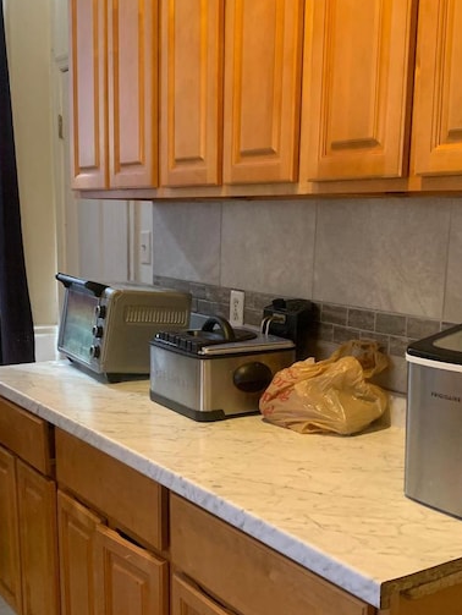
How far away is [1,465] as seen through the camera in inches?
89.2

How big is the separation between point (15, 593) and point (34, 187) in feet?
6.62

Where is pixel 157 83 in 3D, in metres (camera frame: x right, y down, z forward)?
(-0.19, -0.58, 2.10)

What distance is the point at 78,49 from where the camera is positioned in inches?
96.3

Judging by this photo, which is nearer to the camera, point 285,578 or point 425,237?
point 285,578

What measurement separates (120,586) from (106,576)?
6 centimetres

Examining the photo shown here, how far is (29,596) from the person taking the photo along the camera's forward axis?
216 cm

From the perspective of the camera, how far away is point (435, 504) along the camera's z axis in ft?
4.00

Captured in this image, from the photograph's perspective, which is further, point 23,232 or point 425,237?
point 23,232

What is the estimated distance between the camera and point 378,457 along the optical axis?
152 cm

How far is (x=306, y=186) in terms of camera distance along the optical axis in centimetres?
167

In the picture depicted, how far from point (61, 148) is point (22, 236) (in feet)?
1.46

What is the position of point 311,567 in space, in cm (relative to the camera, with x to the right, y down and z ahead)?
(12, 38, 110)

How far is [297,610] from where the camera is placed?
115cm

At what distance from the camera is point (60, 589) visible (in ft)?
6.40

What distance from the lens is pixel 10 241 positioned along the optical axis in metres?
3.52

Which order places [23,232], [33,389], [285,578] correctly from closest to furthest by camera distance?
1. [285,578]
2. [33,389]
3. [23,232]

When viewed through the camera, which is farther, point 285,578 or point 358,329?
point 358,329

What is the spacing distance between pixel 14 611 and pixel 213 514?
1.51m

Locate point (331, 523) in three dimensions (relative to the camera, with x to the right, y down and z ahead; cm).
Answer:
(15, 33, 117)

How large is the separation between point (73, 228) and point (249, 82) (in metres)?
1.92

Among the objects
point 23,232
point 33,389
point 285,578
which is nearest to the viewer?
point 285,578

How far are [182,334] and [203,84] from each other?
23.7 inches
